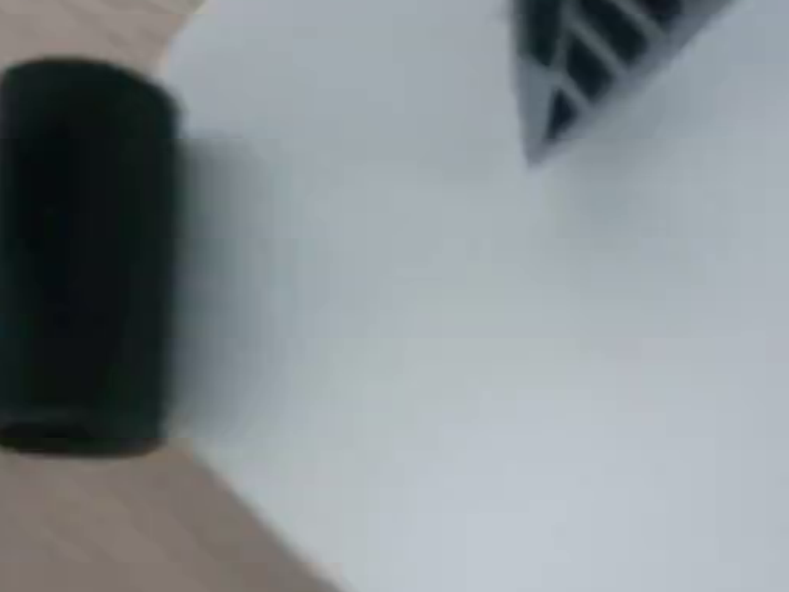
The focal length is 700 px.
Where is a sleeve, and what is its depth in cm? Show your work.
Location: (72, 256)
Edges: (60, 456), (88, 60)
Span in pixels = √((88 − 60)² + (456 − 60)²) = 397 px
Real span ≈ 6.2 cm
Depth = focal length × real span / span in pixels = 700 × 6.2 / 397 = 10.9 cm
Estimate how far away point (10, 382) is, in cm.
10.1
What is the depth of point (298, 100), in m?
0.123
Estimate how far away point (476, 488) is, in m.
0.110
